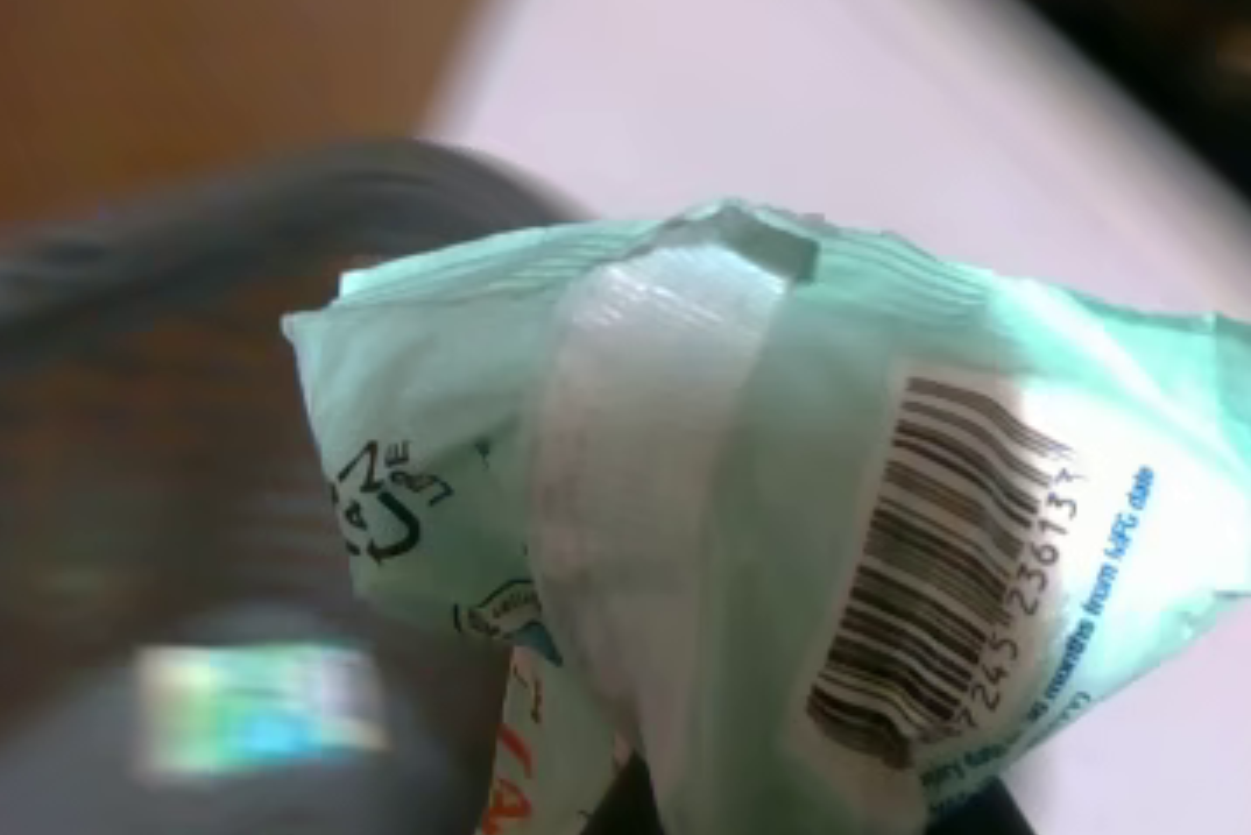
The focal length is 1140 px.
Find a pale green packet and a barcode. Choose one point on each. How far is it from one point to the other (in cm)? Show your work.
Pale green packet: at (850, 487), depth ≈ 7.9 cm
Barcode: at (973, 466), depth ≈ 7.7 cm
Gap in the image plane ≈ 0.8 cm
Depth gap = 7.9 - 7.7 = 0.2 cm
Distance = sqrt(gap in the image plane^2 + depth gap^2) = sqrt(0.8^2 + 0.2^2) = 0.8 cm
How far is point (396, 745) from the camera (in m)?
0.504
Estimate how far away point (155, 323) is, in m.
0.318
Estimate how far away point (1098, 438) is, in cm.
8.0
